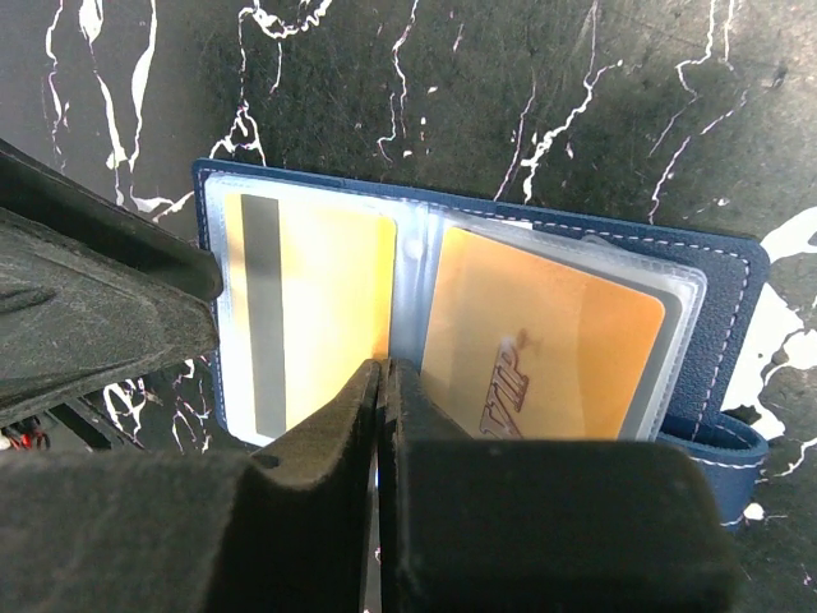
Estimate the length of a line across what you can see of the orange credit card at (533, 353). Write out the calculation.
True size ≈ 5.3 cm
Edges: (431, 320), (636, 388)
Size in pixels = sqrt((636 - 431)^2 + (388 - 320)^2) = 216 px
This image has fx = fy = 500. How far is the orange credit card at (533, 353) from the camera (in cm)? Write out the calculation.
Distance from the camera = focal length * true size / size in pixels = 500 * 5.3 / 216 = 12.3 cm
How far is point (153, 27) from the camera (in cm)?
15.5
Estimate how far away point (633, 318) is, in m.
0.10
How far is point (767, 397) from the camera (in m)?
0.11
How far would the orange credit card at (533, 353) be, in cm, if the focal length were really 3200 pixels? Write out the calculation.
Distance from the camera = focal length * true size / size in pixels = 3200 * 5.3 / 216 = 78.5 cm
